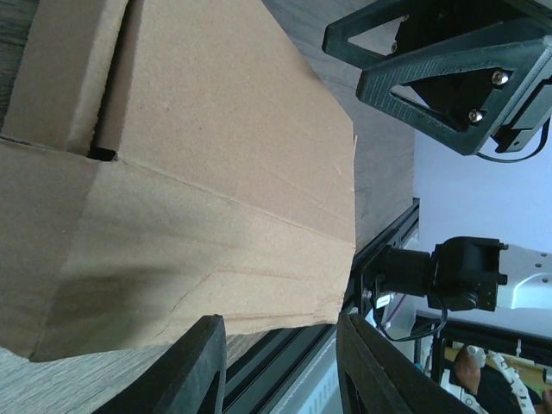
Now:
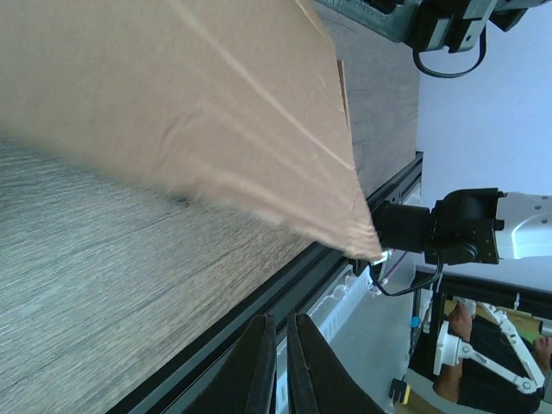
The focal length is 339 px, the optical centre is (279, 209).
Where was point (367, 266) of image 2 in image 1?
[371, 309]
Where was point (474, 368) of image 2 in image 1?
out of view
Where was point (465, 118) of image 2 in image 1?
[458, 168]
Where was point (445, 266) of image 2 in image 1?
[448, 312]
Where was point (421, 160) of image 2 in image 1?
[417, 207]
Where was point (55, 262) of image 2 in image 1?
hidden
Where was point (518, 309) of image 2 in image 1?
[521, 356]
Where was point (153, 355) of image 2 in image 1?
hidden
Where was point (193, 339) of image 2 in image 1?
hidden
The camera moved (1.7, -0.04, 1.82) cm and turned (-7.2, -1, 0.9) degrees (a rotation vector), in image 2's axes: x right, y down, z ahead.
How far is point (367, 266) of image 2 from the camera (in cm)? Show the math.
In image 1: (371, 309)
Lens distortion: small
With the camera's turn undone = (371, 309) rotated by (7.2, 1, -0.9) degrees = (376, 263)
Parallax in x = 376 − 367 = 9 px, too small to triangulate
Depth ≈ 46.6 cm
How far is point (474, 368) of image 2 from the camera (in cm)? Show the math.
In image 1: out of view, so can't triangulate
Depth ≈ 125.8 cm
